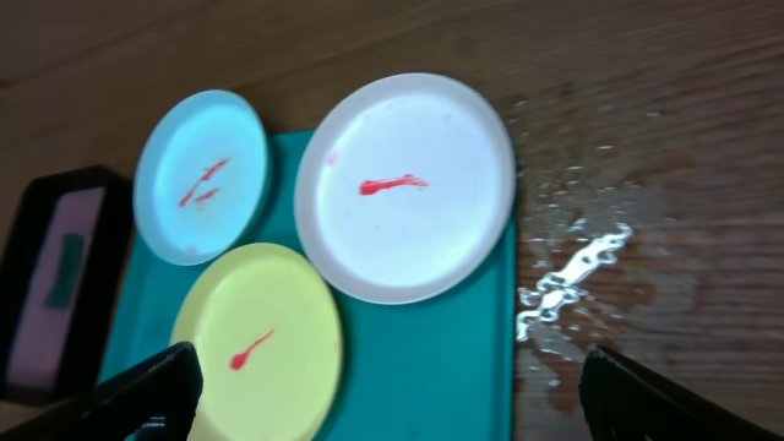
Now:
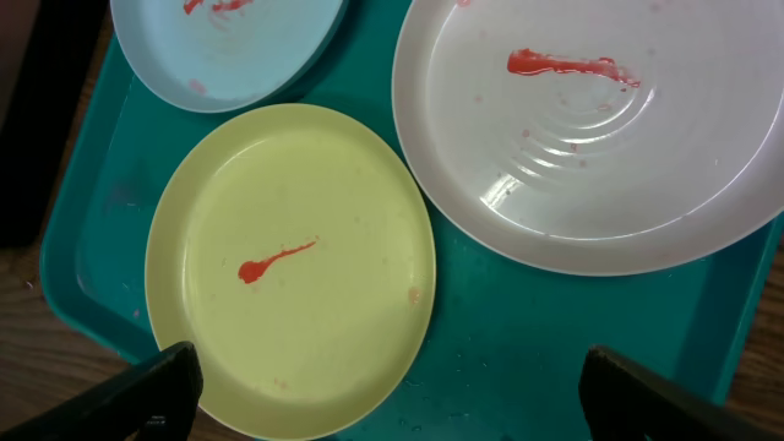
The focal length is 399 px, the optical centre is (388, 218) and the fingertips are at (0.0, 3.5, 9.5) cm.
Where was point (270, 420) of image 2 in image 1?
out of view
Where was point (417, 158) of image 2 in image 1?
[320, 259]
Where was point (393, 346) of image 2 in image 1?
[328, 386]
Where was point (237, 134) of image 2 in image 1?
[218, 271]
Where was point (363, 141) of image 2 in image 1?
[292, 258]
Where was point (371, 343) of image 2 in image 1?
[316, 389]
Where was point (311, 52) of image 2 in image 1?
[252, 211]
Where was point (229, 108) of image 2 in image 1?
[211, 257]
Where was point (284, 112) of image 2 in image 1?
[243, 251]
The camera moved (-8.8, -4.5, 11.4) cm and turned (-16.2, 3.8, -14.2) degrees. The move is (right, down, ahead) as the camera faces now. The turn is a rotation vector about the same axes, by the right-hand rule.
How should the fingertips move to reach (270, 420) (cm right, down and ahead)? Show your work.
Same point in image 1: out of view, so can't triangulate
Depth by eye: about 22.3 cm
Right of the camera: about -6.7 cm
Down from the camera: about 11.4 cm
From the fingertips = (right, down, depth) - fingertips = (-6.7, 11.4, 22.3) - (0.0, 3.5, 9.5) = (-6.7, 7.9, 12.8) cm
Between the fingers? no
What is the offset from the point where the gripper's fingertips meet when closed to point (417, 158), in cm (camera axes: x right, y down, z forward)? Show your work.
Same point in image 1: (320, 259)
Lens distortion: small
Without the rotation = (320, 259) rotated by (16.2, -3.8, 14.2) degrees = (297, 124)
Disparity in x = 297 - 417 = -120 px
Pixels from centre = 297 - 388 = -91 px
Depth = (focal length * move right - pixels from centre * move ahead) / disparity = (399 * (-8.8) - (-91) * 11.4) / (-120) = (-3511.2 - (-1037.4)) / (-120) = -2473.8 / (-120) = 20.6 cm
Right of the camera = (x - centre x) * depth / focal length = (417 - 388) * 20.6 / 399 = 1.5 cm
Down from the camera = (y - centre y) * depth / focal length = (158 - 218) * 20.6 / 399 = -3.1 cm
From the fingertips = (right, down, depth) - fingertips = (1.5, -3.1, 20.6) - (0.0, 3.5, 9.5) = (1.5, -6.6, 11.1) cm
Between the fingers? no
